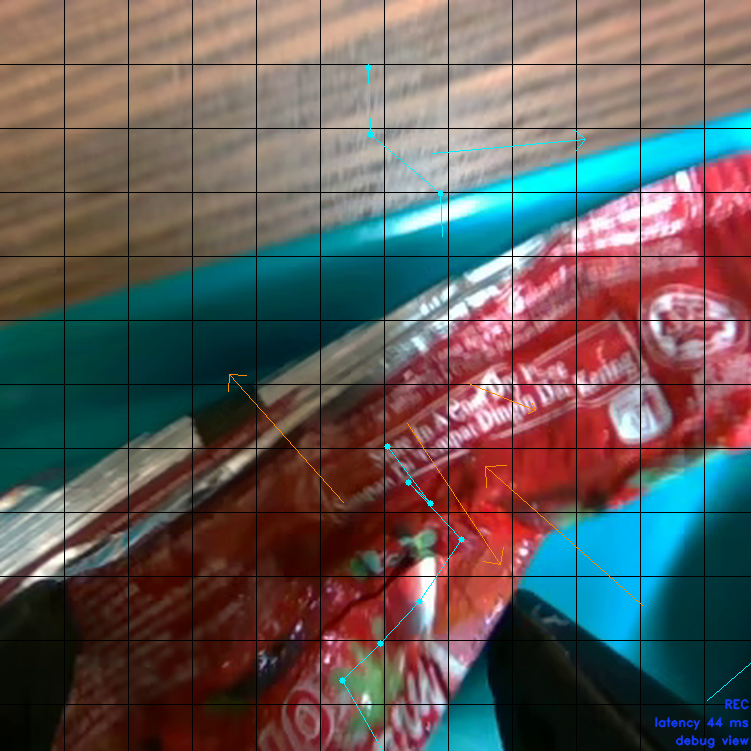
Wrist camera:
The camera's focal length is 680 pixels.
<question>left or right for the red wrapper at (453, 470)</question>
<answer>right</answer>
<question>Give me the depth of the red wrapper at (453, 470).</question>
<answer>8.5 centimetres</answer>
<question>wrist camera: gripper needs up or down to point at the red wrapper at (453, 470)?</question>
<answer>up</answer>
